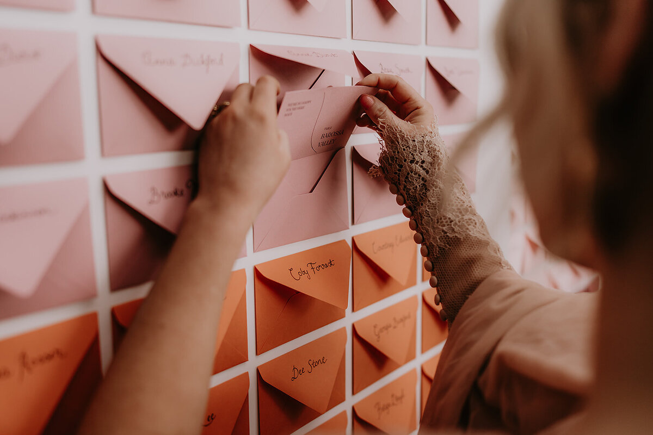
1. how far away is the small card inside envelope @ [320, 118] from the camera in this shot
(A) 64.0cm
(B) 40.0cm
A
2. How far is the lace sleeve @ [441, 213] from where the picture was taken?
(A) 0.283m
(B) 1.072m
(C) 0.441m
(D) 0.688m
D
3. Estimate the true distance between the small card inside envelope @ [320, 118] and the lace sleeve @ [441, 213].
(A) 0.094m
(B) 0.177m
B
